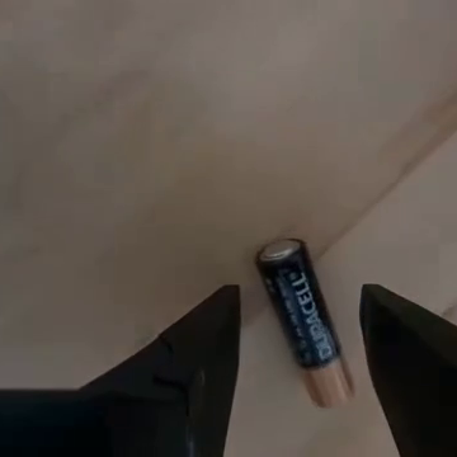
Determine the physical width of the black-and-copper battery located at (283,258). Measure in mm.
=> 13 millimetres.
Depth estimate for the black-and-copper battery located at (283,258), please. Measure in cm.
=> 10.9 centimetres.
